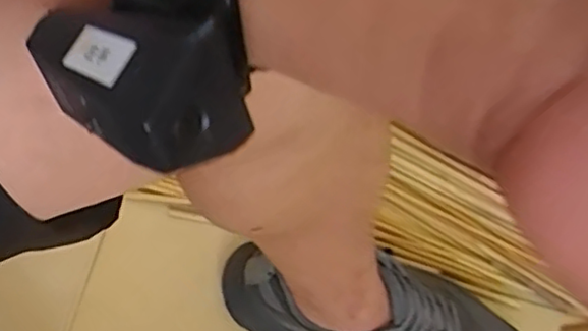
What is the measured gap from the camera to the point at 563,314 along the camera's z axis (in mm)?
750

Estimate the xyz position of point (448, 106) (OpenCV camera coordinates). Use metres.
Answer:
(0.031, -0.013, 0.147)

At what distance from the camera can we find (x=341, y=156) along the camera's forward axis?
358 mm

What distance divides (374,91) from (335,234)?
0.31 metres

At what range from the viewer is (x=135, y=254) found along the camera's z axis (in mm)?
686

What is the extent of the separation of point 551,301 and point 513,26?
67.7cm

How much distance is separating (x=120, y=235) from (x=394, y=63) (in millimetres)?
582

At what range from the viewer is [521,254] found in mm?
774

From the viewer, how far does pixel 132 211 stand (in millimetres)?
695

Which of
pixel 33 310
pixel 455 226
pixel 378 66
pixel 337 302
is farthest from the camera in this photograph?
pixel 455 226

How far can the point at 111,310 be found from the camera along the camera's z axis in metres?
0.66

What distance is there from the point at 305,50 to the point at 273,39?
0.01 metres

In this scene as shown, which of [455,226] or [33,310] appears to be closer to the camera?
[33,310]

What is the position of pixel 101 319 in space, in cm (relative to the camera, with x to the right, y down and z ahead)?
(-19.6, 15.6, 65.4)

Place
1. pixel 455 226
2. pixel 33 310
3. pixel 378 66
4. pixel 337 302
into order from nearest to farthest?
pixel 378 66 < pixel 337 302 < pixel 33 310 < pixel 455 226

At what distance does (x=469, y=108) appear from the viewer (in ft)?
0.47

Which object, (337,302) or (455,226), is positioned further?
(455,226)

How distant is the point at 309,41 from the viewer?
0.16 m

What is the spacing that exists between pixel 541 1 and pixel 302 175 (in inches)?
9.63

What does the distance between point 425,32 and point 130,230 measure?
59.0 cm

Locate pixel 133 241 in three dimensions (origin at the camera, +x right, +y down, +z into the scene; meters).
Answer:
(-0.172, 0.081, 0.688)

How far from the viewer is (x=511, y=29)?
0.13 m
